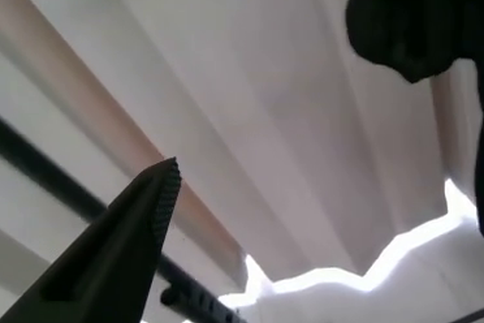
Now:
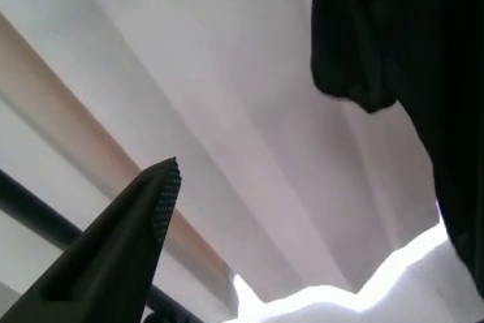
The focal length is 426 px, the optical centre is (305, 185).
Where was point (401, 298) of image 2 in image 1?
[406, 283]
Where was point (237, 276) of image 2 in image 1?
[248, 256]
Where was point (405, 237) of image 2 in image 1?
[410, 223]
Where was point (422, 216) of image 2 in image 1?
[428, 206]
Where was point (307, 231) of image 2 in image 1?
[317, 215]
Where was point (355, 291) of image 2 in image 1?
[361, 273]
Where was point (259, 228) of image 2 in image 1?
[270, 211]
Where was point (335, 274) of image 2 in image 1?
[341, 256]
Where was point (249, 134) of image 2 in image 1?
[262, 120]
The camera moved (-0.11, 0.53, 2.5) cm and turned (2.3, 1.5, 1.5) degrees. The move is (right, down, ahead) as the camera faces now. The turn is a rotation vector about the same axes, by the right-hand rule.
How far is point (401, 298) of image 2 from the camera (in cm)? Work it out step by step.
In image 1: (406, 283)
Lens distortion: small
Corrected for the turn = (406, 283) rotated by (-2.3, -1.5, -1.5) degrees = (398, 298)
Parallax in x = 398 - 401 = -3 px, too small to triangulate
Estimated depth ≈ 113.6 cm
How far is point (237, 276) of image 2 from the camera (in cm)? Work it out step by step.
In image 1: (248, 256)
Lens distortion: small
Corrected for the turn = (248, 256) rotated by (-2.3, -1.5, -1.5) degrees = (238, 276)
Parallax in x = 238 - 237 = 1 px, too small to triangulate
Estimated depth ≈ 120.3 cm
